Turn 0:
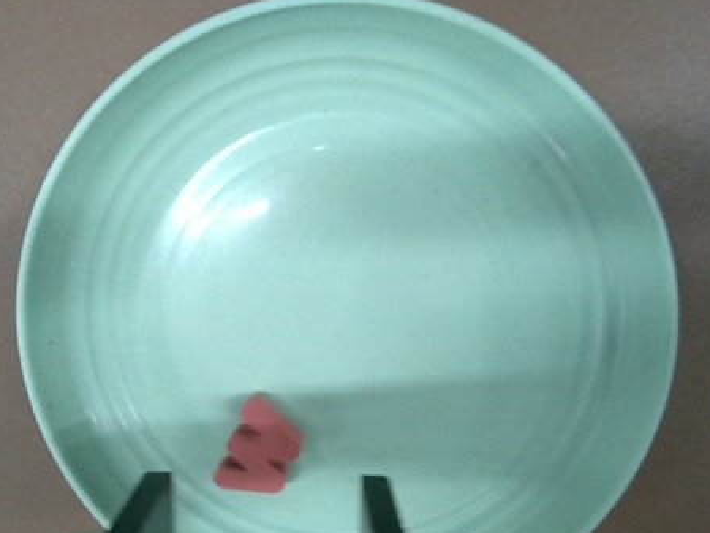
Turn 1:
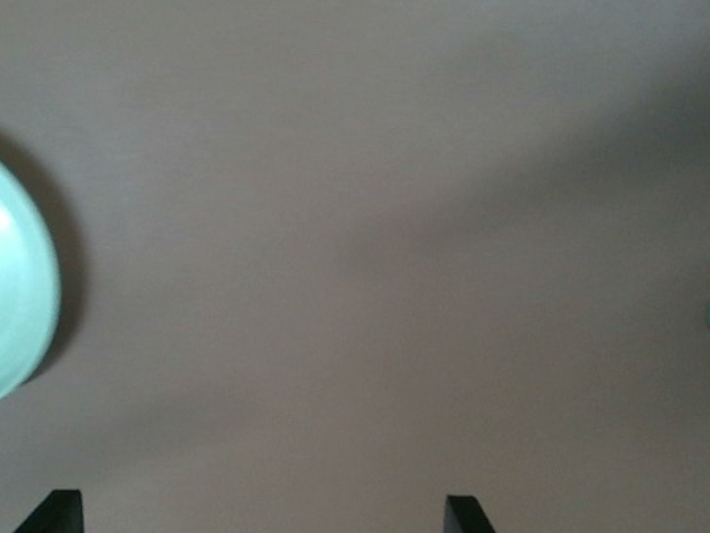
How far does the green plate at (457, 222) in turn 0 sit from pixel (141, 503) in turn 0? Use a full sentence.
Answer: From pixel (141, 503) in turn 0 to the green plate at (457, 222) in turn 0 it is 12.5 cm.
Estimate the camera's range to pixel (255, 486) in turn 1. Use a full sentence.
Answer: The range from the camera to pixel (255, 486) in turn 1 is 44.1 cm.
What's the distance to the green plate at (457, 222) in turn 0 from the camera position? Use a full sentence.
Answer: The green plate at (457, 222) in turn 0 has a depth from the camera of 20.0 cm.
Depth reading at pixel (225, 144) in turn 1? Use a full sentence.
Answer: Pixel (225, 144) in turn 1 sits 38.1 cm from the camera.
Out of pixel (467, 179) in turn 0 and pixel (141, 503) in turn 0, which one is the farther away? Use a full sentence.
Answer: Of the two, pixel (467, 179) in turn 0 and pixel (141, 503) in turn 0, the farther is pixel (467, 179) in turn 0.
